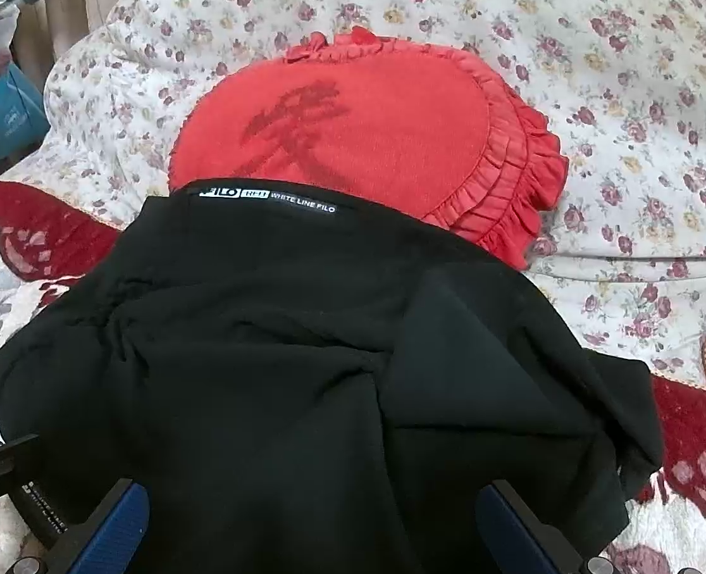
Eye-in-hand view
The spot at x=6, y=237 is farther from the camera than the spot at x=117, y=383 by seventeen centimetres.
